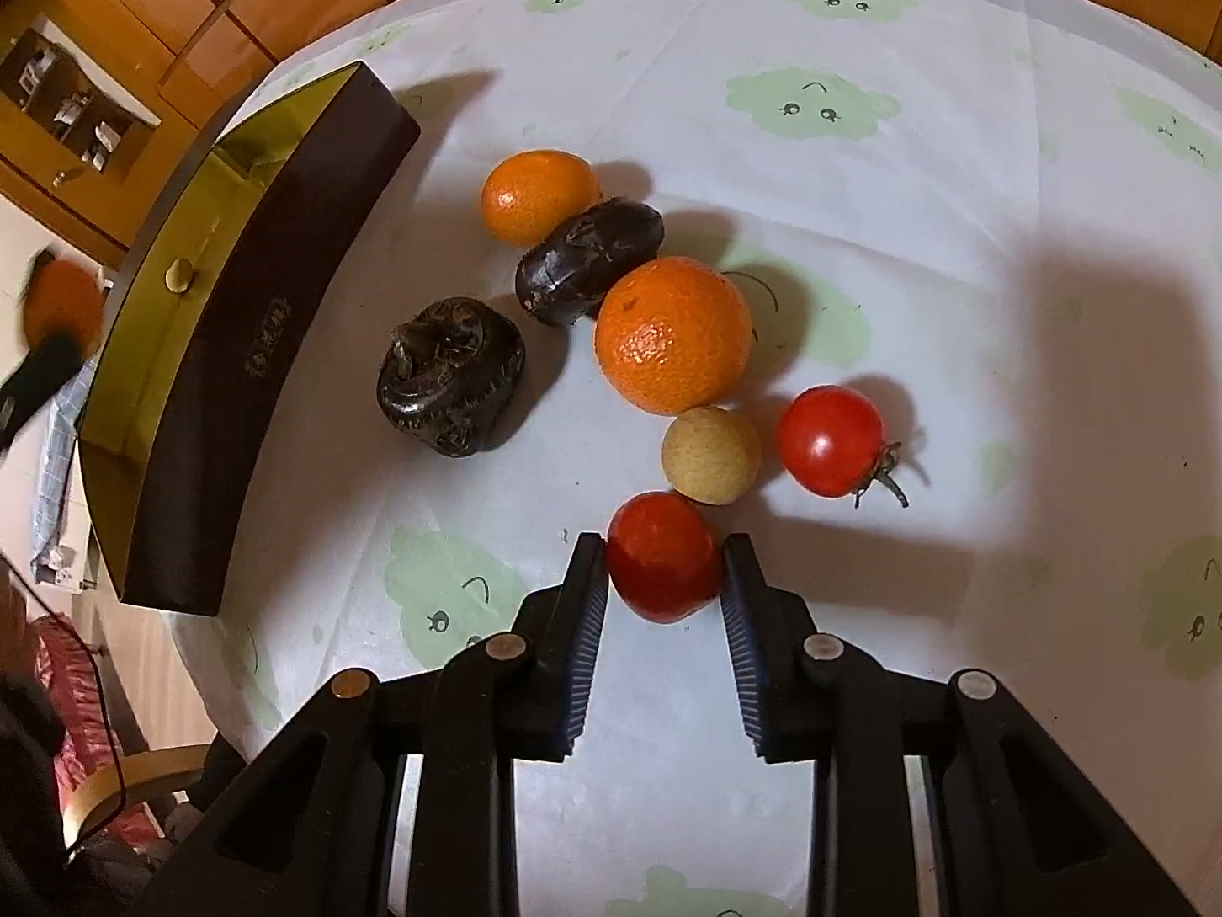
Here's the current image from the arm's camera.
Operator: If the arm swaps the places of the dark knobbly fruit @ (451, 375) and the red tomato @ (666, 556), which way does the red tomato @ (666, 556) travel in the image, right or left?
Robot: Left.
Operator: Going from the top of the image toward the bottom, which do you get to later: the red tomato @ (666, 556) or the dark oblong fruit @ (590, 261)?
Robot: The red tomato.
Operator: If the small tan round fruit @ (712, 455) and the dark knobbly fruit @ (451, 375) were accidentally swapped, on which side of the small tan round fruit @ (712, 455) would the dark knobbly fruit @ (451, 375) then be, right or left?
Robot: Right.
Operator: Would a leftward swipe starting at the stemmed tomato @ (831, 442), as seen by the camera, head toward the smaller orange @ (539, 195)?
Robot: Yes.
